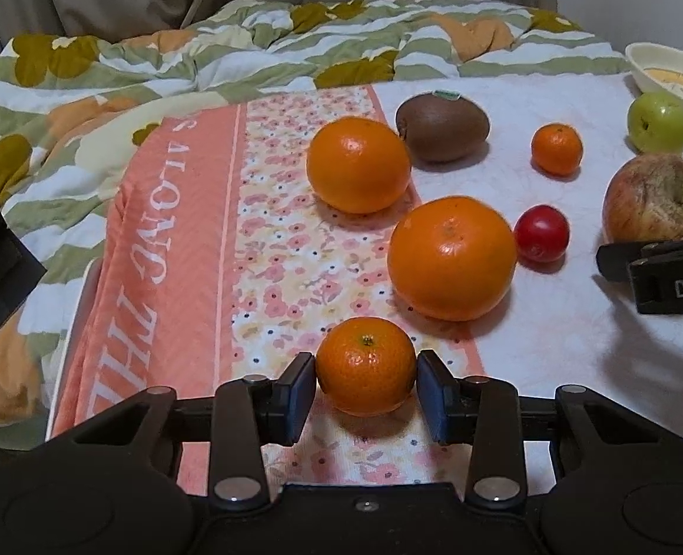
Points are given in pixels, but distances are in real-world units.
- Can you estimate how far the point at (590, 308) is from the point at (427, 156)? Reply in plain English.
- Taking depth into account, the point at (427, 156) and the point at (590, 308) are 13.5cm apart.
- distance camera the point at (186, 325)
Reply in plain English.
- As far as I can tell, the point at (186, 325) is 20.8cm from the camera.
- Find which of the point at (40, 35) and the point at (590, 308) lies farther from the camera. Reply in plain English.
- Between the point at (40, 35) and the point at (590, 308), the greater distance from the camera belongs to the point at (40, 35).
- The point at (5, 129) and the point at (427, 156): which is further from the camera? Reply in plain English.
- Seen from the camera, of the point at (5, 129) and the point at (427, 156) the further one is the point at (5, 129).
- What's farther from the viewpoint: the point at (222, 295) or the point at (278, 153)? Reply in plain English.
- Of the point at (222, 295) and the point at (278, 153), the one farther from the camera is the point at (278, 153).
